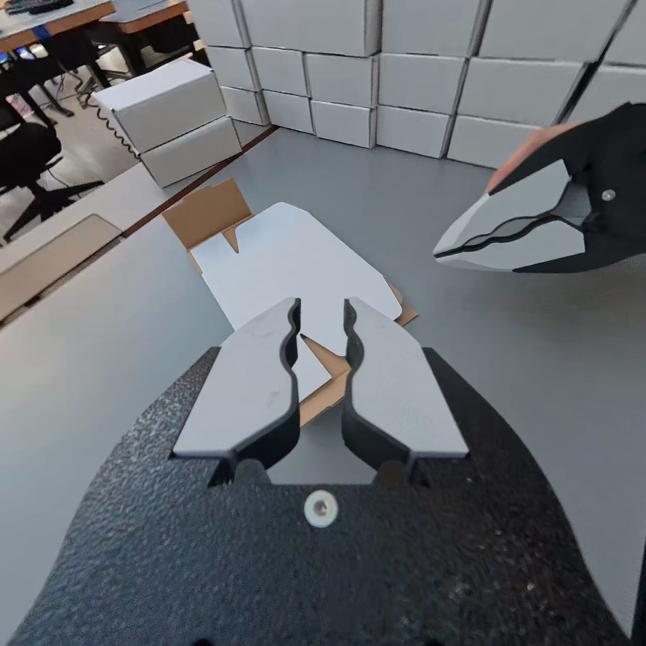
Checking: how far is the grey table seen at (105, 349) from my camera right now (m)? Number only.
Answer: 0.290
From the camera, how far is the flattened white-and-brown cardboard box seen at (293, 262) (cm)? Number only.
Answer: 31.0
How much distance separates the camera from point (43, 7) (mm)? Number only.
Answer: 1109
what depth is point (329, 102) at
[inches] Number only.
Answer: 16.1
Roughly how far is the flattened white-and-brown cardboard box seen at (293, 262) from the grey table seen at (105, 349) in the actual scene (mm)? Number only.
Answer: 222
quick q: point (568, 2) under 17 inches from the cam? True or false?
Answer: true
